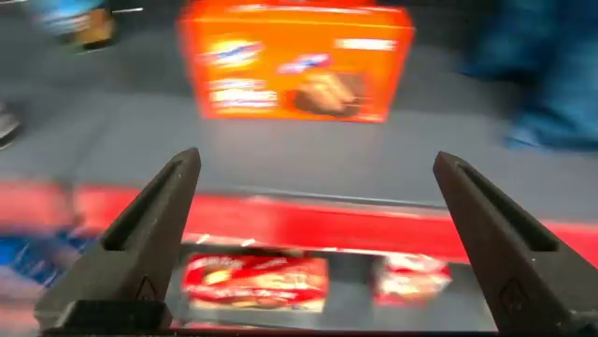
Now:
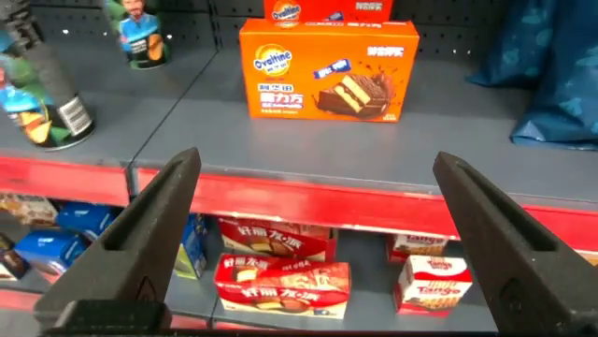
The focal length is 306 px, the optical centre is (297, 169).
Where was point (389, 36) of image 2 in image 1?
[378, 26]
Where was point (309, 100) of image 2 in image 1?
[281, 98]
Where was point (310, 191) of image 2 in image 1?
[285, 212]
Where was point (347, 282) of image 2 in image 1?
[324, 280]
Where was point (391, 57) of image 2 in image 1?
[380, 51]
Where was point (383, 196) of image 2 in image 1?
[368, 216]
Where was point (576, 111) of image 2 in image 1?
[579, 117]
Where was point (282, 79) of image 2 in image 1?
[249, 73]
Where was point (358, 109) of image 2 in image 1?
[339, 108]
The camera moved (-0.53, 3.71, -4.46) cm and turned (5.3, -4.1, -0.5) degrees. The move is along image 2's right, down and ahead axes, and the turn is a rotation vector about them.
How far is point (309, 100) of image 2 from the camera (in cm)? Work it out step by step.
In image 1: (281, 98)
Lens distortion: small
With the camera's turn undone = (281, 98) rotated by (-5.3, 4.1, 0.5) degrees = (303, 127)
Shift in y = 127 − 100 = 27 px
Pixels from centre = 127 − 169 = -42 px
Depth = (focal length × move down − pixels from centre × move ahead) ÷ shift = (306 × 3.71 − (-42) × (-4.46)) ÷ 27 = (1135.26 − 187.32) ÷ 27 = 947.94 ÷ 27 = 35.1 cm
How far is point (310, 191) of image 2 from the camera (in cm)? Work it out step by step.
In image 1: (285, 212)
Lens distortion: small
With the camera's turn undone = (285, 212) rotated by (-5.3, 4.1, 0.5) degrees = (306, 241)
Shift in y = 241 − 191 = 50 px
Pixels from centre = 241 − 169 = 72 px
Depth = (focal length × move down − pixels from centre × move ahead) ÷ shift = (306 × 3.71 − 72 × (-4.46)) ÷ 50 = (1135.26 − (-321.12)) ÷ 50 = 1456.38 ÷ 50 = 29.1 cm
